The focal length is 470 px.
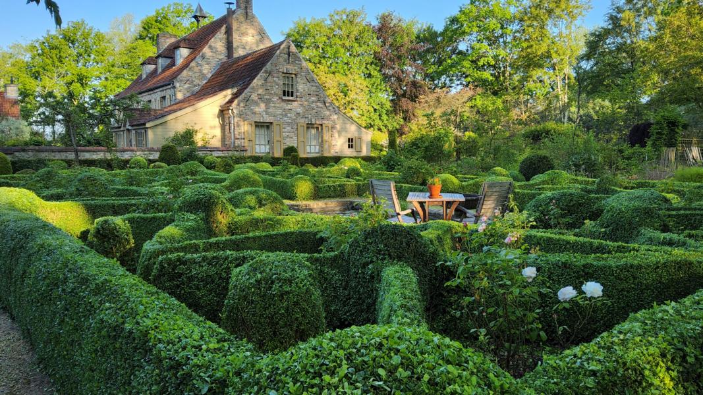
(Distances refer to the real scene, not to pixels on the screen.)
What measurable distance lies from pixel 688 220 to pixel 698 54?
2008 centimetres

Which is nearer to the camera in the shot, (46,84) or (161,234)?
(161,234)

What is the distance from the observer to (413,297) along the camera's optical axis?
3016 mm

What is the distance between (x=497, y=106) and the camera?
110ft

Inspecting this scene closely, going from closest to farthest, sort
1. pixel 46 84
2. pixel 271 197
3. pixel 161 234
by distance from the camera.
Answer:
pixel 161 234, pixel 271 197, pixel 46 84

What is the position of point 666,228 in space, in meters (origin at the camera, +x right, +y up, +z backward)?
(4.13, -0.40, -6.14)

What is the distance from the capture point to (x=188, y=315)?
3.01m

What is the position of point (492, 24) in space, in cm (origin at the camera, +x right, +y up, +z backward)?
(1077, 1321, -3578)

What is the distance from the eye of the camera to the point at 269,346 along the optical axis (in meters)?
2.95

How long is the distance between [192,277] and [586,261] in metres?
3.51

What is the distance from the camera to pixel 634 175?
600 inches

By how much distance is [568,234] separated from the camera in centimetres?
600

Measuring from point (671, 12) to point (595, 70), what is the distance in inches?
240

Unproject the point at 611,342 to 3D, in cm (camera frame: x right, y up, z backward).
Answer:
(135, -76, -244)

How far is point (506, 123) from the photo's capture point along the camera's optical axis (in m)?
30.7

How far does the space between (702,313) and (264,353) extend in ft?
8.75

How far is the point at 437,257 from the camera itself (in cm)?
394

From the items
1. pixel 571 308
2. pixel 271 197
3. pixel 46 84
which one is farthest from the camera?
pixel 46 84

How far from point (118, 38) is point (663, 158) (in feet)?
159

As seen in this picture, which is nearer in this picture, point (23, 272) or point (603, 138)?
point (23, 272)

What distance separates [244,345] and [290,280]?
2.24ft

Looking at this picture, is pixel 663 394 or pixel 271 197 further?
pixel 271 197

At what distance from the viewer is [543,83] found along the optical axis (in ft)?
122
